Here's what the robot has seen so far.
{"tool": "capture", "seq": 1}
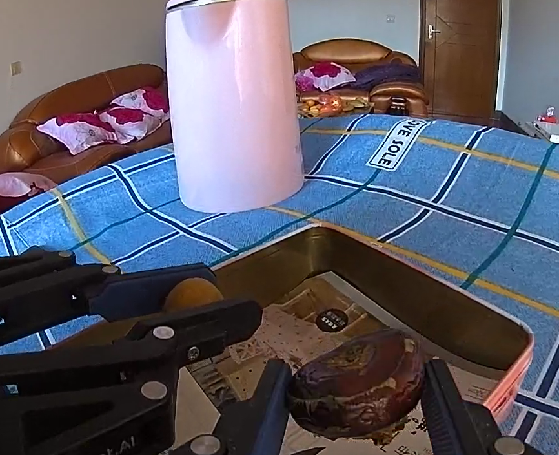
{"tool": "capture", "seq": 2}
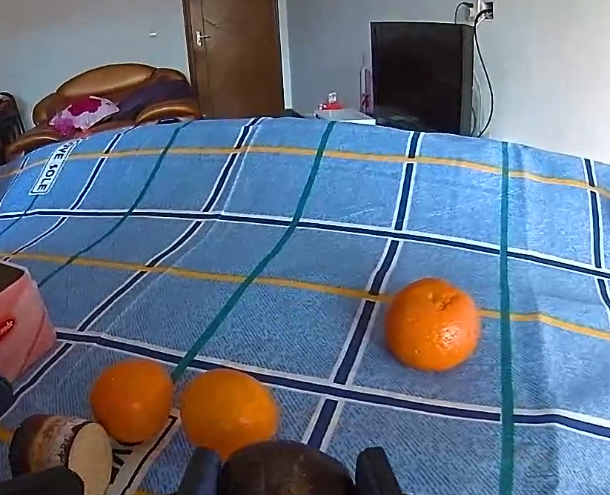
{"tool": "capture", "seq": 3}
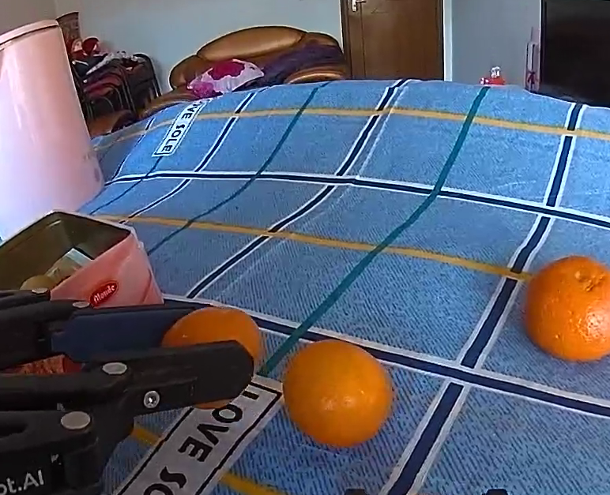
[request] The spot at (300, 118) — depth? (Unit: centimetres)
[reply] approximately 43.5 centimeters
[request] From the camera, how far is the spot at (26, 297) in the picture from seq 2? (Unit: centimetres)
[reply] approximately 21.7 centimeters
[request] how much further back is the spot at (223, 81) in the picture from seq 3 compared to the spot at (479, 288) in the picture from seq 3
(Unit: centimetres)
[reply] approximately 318.8 centimeters
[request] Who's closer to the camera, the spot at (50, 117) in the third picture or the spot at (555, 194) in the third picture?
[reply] the spot at (555, 194) in the third picture
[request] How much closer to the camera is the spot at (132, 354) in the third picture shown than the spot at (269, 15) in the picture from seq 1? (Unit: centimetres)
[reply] 19.7 centimeters
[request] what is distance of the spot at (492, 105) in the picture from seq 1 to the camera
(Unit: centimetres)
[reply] approximately 381.2 centimeters
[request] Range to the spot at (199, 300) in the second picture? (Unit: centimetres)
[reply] approximately 26.8 centimeters
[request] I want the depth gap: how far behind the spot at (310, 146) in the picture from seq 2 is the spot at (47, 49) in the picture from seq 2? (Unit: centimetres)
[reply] approximately 305.8 centimeters
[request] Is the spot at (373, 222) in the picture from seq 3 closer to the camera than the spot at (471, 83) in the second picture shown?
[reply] yes
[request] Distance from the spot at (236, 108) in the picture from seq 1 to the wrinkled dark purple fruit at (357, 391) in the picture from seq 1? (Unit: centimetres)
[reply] approximately 30.5 centimeters
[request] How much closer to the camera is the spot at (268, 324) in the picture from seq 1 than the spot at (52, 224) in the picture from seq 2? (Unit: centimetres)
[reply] 16.9 centimeters
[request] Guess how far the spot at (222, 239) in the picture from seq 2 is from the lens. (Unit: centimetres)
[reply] approximately 34.2 centimeters
